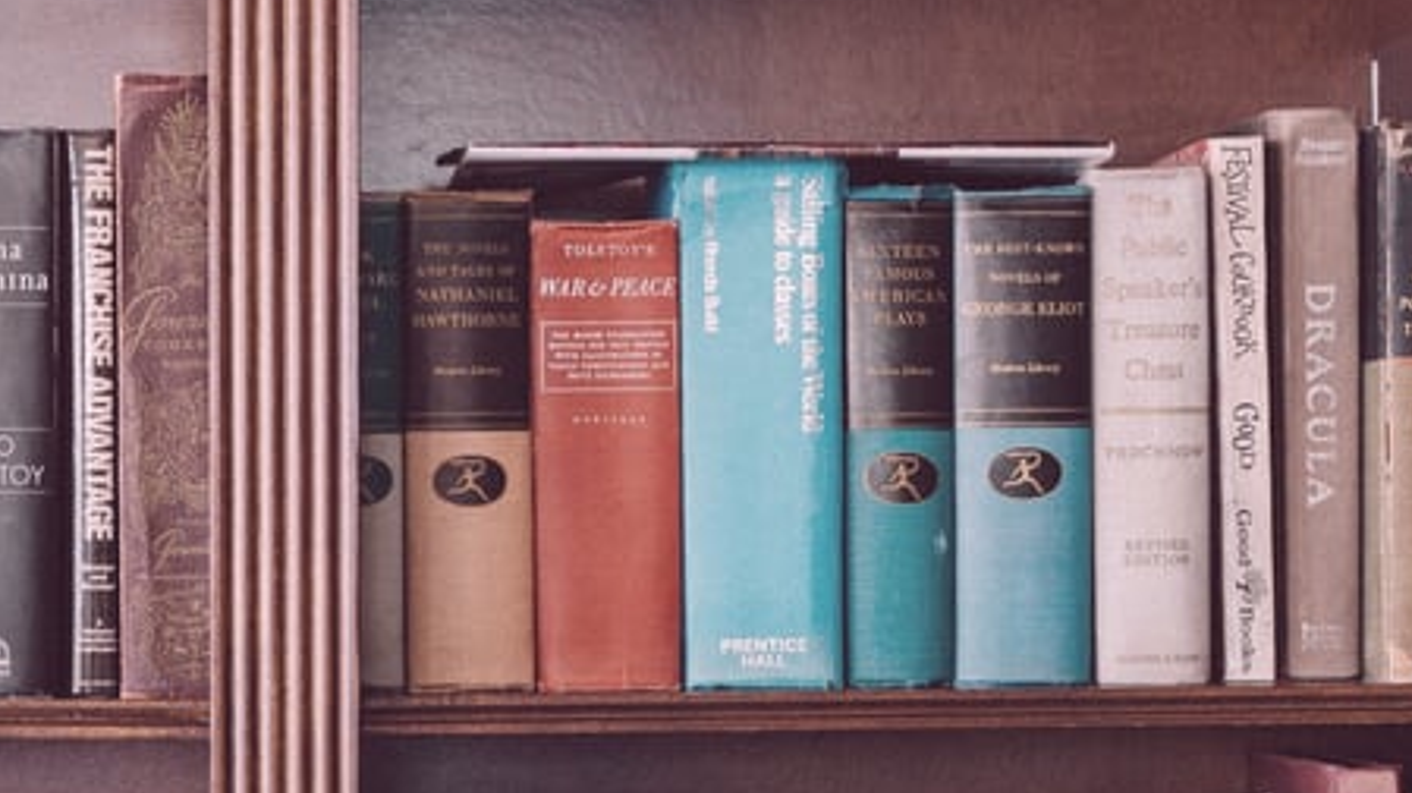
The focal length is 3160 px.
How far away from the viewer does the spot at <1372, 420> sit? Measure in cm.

132

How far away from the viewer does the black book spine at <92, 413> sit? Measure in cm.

132

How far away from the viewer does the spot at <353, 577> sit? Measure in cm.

129

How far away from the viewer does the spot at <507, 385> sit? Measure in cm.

133

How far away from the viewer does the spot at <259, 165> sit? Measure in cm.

129

